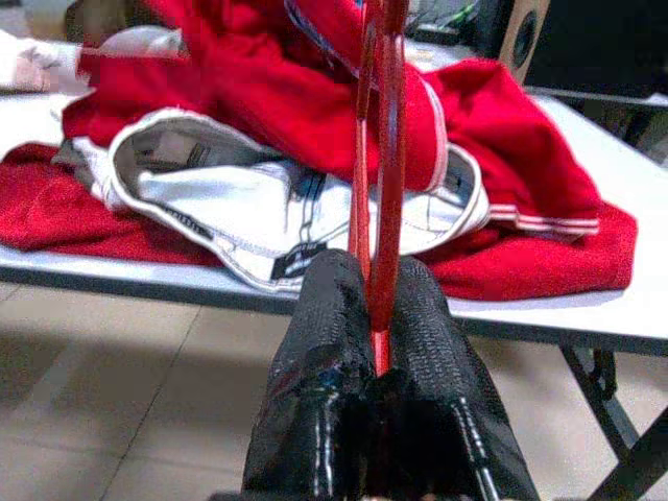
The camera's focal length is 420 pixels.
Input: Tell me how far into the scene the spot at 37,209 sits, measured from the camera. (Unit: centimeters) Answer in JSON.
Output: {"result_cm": 28.0}
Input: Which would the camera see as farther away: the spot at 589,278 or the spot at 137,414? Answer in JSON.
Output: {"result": "spot at 137,414"}
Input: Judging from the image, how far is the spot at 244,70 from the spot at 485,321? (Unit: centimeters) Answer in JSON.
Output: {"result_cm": 21.1}
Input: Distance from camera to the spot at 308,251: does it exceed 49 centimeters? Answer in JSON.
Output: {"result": false}
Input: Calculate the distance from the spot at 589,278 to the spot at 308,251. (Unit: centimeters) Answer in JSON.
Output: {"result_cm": 17.7}
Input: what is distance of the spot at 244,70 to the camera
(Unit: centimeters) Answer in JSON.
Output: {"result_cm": 26.2}
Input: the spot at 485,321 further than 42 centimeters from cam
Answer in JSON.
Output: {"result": false}
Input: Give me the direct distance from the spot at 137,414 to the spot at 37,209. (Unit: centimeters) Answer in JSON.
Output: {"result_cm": 79.7}
